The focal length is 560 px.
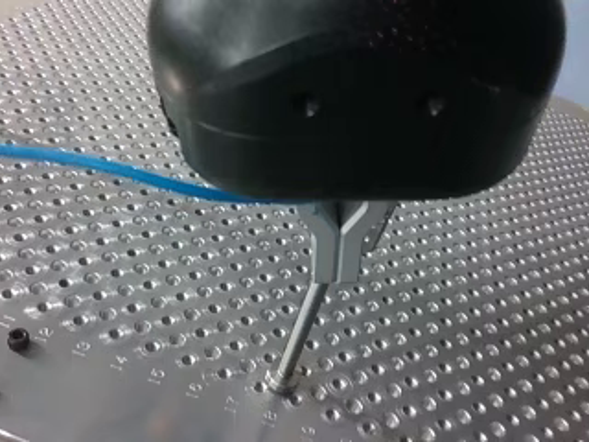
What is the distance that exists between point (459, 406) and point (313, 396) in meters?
0.086

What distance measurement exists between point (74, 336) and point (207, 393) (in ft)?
0.241

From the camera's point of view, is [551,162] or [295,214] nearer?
[295,214]

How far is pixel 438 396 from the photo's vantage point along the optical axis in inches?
12.41

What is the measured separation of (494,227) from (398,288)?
0.487 ft

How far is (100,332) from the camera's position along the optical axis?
0.289 meters

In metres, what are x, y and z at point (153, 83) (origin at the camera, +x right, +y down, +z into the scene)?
(-0.130, -0.127, 0.521)

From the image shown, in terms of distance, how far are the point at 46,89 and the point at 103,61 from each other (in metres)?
0.081

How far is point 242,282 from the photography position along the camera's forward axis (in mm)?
349

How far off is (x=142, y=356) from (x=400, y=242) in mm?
218

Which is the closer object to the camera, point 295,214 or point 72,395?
point 72,395

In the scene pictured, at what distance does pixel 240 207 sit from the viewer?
407mm

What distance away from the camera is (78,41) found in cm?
54.6

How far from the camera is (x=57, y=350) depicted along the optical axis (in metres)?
0.274

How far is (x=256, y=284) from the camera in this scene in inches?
13.69

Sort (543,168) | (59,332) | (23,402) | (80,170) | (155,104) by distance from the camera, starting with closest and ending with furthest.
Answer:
(23,402)
(59,332)
(80,170)
(155,104)
(543,168)

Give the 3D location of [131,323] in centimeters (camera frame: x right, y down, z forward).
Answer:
(-8.7, 5.5, 29.9)

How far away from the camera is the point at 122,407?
10.22 inches

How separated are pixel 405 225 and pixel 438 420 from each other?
178 mm

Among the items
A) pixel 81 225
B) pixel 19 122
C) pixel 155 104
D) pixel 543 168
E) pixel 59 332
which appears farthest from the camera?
pixel 543 168

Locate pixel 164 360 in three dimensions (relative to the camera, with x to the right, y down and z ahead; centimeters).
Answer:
(-6.7, 7.1, 28.6)

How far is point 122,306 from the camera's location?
0.306 m

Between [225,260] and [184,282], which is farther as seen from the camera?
[225,260]
